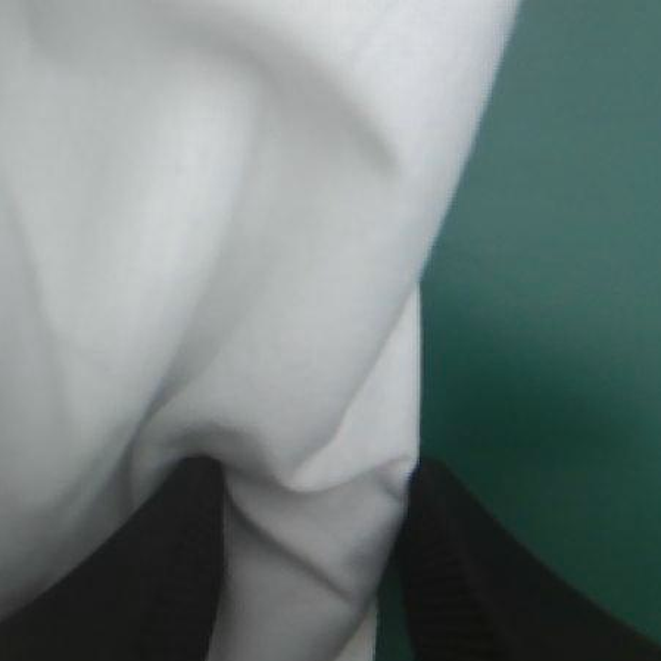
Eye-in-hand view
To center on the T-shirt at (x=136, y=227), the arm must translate left.
